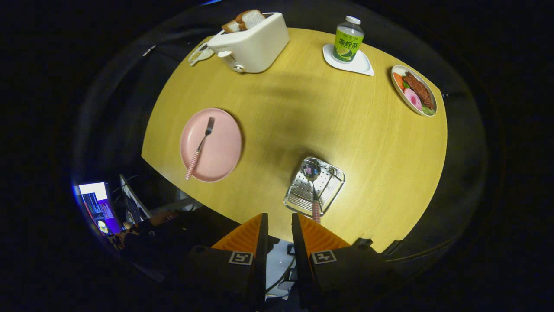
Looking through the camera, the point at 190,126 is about 33.8 centimetres away.
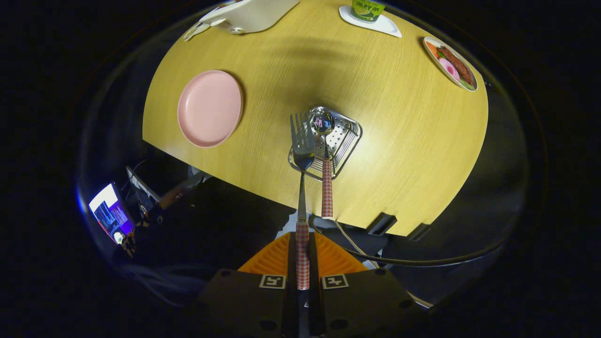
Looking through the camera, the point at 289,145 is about 30.2 centimetres away.
